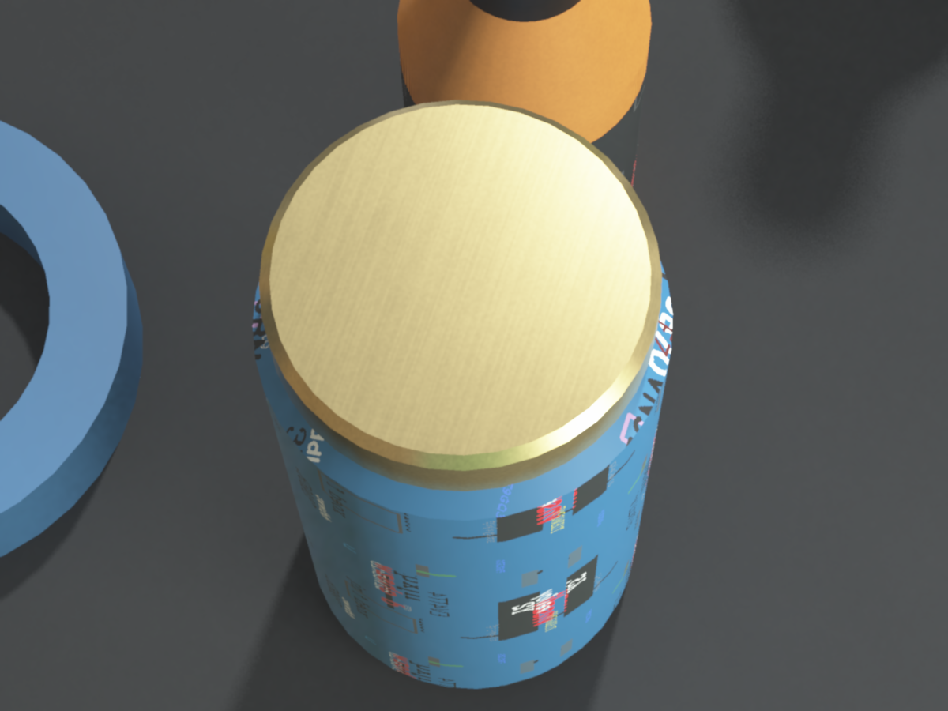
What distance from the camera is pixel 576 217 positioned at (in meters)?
0.388

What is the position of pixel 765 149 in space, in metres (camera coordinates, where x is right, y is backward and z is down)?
(0.072, -0.561, -0.051)

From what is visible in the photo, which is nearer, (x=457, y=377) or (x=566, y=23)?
(x=457, y=377)

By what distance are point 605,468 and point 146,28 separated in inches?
9.24

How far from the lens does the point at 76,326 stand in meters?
0.520

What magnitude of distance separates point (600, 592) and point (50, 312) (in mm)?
144

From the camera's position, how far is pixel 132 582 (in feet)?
1.716

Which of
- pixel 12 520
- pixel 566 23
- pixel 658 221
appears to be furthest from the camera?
pixel 658 221

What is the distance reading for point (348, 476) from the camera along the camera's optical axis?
1.283ft

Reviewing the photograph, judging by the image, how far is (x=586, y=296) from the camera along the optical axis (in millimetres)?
383

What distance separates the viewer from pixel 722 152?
561 mm

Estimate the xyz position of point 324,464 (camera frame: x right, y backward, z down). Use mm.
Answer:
(-26, -393, 19)

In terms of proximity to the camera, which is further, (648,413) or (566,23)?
(566,23)

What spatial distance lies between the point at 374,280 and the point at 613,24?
0.104m

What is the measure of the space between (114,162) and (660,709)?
0.189 meters

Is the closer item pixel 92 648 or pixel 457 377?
pixel 457 377

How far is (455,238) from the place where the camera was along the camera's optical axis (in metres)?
0.387

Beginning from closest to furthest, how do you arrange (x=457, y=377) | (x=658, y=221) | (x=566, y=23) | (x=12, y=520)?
(x=457, y=377)
(x=566, y=23)
(x=12, y=520)
(x=658, y=221)

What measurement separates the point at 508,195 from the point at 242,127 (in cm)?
18.9

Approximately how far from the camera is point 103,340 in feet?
1.703

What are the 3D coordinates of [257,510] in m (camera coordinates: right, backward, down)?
(-0.050, -0.529, 0.036)

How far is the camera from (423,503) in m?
0.389

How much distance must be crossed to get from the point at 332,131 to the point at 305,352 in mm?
193
